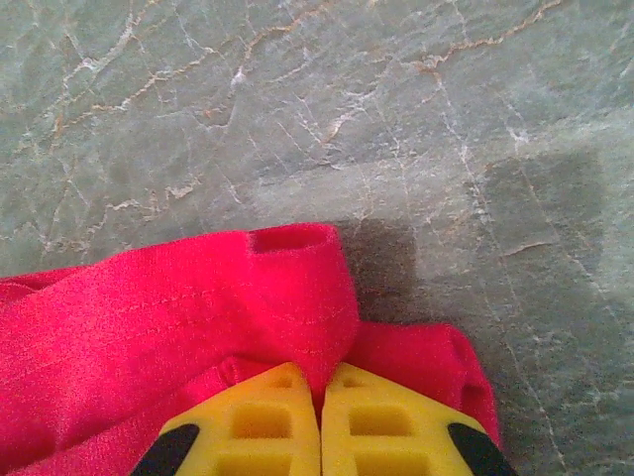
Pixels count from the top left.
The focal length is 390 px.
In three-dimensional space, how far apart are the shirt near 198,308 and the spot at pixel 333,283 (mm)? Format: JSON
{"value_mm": 37}
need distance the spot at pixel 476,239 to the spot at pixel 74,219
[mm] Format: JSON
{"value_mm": 157}
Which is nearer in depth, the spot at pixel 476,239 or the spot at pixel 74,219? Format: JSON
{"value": "spot at pixel 476,239"}
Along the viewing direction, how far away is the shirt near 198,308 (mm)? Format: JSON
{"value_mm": 93}
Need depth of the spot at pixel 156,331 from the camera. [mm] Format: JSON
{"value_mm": 94}
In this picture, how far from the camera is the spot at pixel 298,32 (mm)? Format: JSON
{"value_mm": 110}
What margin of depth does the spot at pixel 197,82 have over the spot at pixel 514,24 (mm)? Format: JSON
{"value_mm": 41}
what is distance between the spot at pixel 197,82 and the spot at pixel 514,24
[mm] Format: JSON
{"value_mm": 94}
